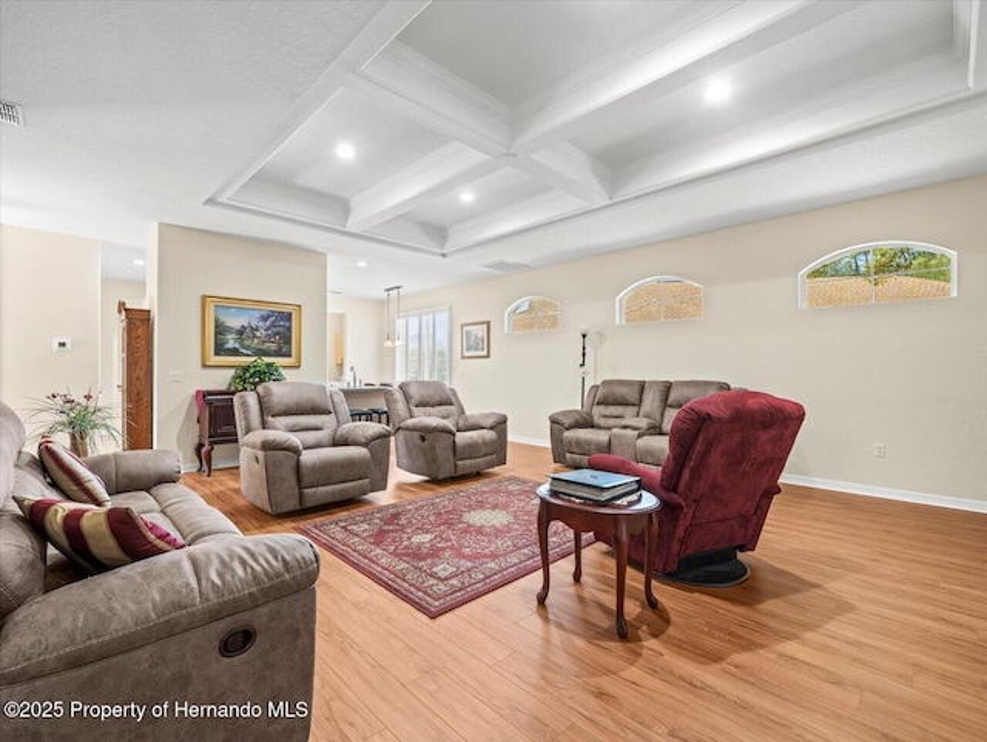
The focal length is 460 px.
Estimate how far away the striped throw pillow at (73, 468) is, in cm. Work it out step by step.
Opposite edges: (41, 439), (106, 506)
Actual size ≈ 38.9 cm
Apparent size = √((106 − 41)² + (506 − 439)²) = 93 px
Distance from the camera = focal length × actual size ÷ apparent size = 460 × 38.9 ÷ 93 = 192.4 cm
